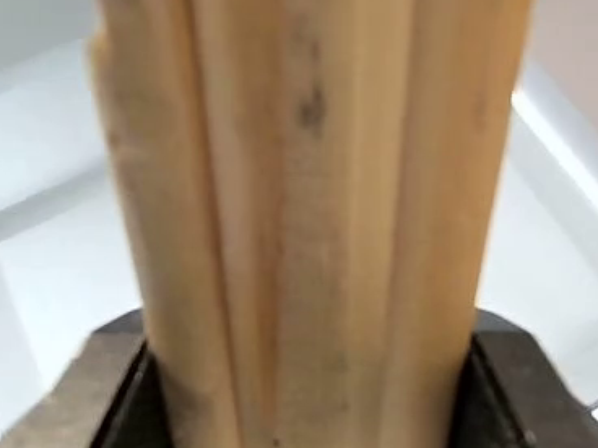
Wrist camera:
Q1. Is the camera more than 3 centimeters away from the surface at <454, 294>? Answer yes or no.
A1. yes

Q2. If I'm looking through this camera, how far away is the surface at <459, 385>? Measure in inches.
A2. 3 inches

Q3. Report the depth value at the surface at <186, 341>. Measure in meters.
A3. 0.07 meters

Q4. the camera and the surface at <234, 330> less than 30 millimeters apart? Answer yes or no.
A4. no

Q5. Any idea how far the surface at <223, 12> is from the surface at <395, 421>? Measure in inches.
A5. 2 inches

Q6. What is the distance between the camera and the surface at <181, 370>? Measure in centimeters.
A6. 7 centimeters

